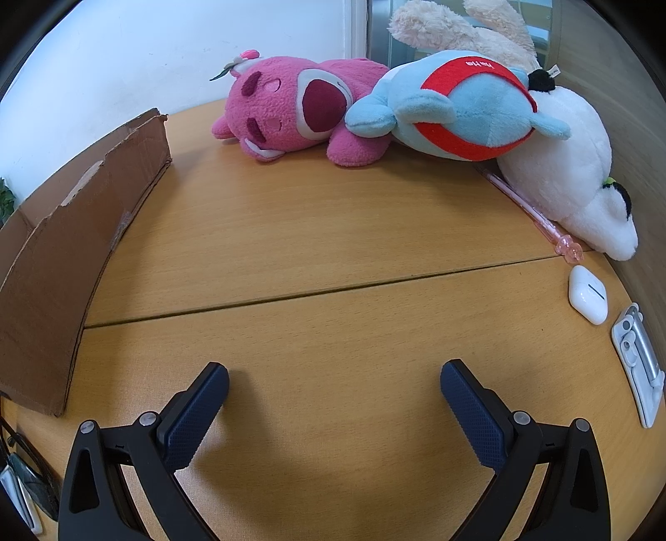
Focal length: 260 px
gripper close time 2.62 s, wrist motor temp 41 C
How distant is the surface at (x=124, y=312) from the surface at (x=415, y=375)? Around 0.185 metres, point to point.
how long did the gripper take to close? 2.62 s
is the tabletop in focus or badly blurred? in focus
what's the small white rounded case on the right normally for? storing and charging wireless earbuds
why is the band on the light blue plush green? It isn't green, the band on the light blue plush is red.
